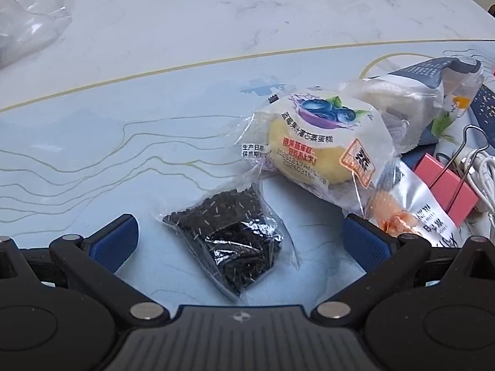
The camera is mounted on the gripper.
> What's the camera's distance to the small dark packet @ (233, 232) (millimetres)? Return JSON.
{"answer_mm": 140}
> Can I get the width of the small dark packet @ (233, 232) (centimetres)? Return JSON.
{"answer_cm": 4.3}
